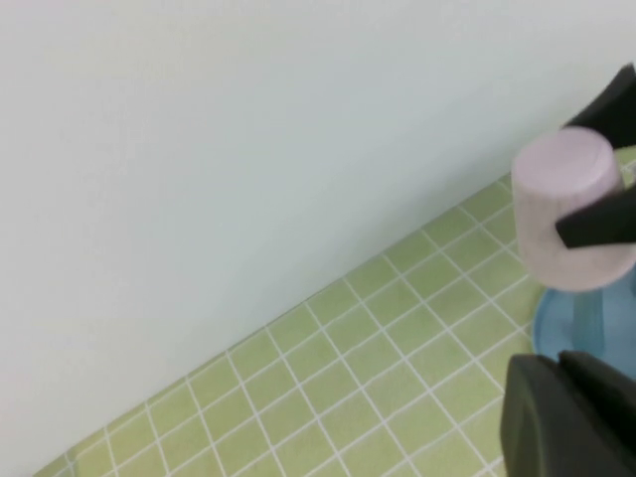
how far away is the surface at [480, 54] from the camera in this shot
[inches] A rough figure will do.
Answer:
20 inches
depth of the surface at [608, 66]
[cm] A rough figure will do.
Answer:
58 centimeters
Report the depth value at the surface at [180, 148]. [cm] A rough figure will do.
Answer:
42 centimeters
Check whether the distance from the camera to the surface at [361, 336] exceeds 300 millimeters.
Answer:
Yes
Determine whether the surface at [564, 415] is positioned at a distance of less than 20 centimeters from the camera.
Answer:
Yes
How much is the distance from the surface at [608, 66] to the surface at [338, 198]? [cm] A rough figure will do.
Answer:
29 centimeters
